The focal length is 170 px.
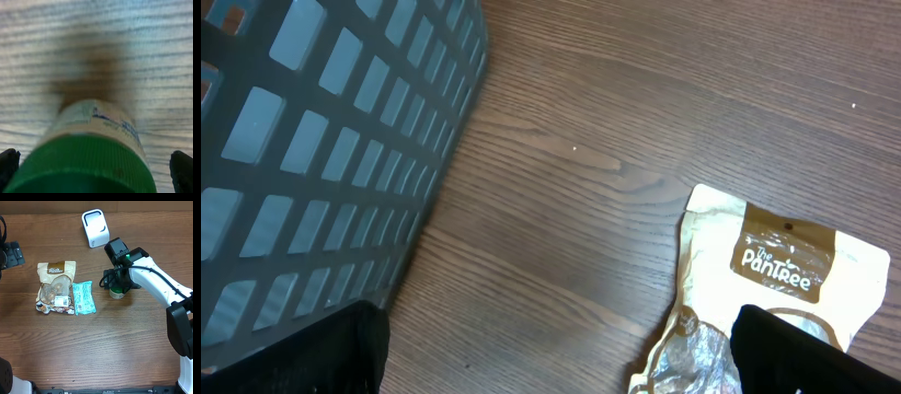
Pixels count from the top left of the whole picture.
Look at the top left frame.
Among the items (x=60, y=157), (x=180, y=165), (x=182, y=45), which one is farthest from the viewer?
(x=182, y=45)

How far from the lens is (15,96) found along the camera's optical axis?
0.138 m

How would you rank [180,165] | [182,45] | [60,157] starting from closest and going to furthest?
1. [60,157]
2. [180,165]
3. [182,45]

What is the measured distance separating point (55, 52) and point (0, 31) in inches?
1.69

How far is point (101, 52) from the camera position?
4.98 inches

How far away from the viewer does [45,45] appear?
0.417 feet

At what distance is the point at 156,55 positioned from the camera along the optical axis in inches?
4.91

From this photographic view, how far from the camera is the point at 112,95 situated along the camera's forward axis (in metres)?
0.134

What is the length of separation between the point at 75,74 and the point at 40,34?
3.8cm

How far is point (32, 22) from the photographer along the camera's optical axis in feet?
0.407

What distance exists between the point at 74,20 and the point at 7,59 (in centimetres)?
5.8

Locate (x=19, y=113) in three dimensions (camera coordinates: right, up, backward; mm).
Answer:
(-62, -14, -141)

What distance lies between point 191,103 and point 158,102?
2.5cm

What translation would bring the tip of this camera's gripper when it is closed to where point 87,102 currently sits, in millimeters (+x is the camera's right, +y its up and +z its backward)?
(-8, 30, -32)

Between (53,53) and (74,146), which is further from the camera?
(53,53)

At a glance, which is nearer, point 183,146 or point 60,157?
point 60,157

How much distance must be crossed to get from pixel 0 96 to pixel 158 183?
0.152m

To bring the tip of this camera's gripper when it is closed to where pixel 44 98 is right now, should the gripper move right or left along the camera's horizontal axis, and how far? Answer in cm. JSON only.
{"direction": "left", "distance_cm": 4.2}

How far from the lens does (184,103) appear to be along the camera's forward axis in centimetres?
13.2

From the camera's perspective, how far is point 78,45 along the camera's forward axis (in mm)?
126

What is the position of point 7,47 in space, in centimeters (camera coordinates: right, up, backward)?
(-6.6, 3.6, -12.9)

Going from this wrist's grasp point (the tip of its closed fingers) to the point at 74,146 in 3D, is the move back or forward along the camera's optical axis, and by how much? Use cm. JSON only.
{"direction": "back", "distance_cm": 2.7}

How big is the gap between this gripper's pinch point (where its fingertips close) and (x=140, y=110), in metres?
0.057

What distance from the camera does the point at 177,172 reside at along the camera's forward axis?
94 millimetres

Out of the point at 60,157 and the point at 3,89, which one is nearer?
the point at 60,157

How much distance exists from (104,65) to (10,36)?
0.072 metres

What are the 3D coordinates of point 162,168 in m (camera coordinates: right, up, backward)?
(0.056, -0.061, -0.146)
